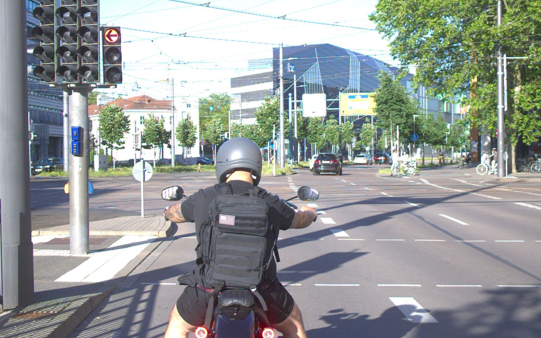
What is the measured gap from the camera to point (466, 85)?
63905 mm

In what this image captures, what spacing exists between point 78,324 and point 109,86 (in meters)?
6.34

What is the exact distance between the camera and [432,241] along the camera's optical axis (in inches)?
673

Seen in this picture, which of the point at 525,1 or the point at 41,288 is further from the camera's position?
the point at 525,1

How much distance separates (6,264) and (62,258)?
16.7ft

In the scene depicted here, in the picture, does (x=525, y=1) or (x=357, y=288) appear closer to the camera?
(x=357, y=288)

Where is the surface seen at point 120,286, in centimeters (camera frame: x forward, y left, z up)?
(1109, 168, -131)

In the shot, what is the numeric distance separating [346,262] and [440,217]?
9.40m

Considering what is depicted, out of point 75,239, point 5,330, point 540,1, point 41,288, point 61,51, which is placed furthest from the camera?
point 540,1

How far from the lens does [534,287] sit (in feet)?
37.3

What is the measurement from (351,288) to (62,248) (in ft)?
17.8

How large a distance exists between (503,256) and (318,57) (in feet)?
95.6

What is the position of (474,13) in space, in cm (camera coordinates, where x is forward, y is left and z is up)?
(6165, -1275, 967)

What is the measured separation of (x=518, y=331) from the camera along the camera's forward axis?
8542 mm

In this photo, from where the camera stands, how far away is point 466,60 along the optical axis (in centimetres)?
6537

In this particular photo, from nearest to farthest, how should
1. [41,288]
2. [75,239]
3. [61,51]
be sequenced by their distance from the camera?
1. [41,288]
2. [61,51]
3. [75,239]

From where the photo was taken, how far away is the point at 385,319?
30.0 feet

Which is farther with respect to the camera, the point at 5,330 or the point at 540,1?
the point at 540,1

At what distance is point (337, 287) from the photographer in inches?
439

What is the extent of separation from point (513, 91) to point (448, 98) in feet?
26.6

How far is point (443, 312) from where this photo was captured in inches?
375

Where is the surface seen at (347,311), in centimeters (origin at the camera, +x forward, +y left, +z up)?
(952, -74, -136)

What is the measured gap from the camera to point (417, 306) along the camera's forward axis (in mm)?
9934
